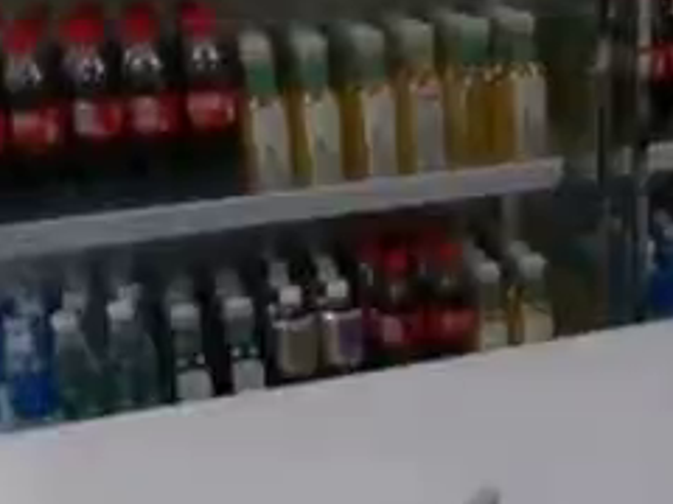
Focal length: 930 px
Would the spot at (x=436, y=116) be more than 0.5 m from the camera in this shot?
Yes.
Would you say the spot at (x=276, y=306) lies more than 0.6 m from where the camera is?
Yes.
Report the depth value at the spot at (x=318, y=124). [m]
1.25
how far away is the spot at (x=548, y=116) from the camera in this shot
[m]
1.32
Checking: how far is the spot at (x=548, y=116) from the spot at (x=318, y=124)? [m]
0.33
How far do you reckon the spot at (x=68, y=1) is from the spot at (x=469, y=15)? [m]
0.61
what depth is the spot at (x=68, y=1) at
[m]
1.47
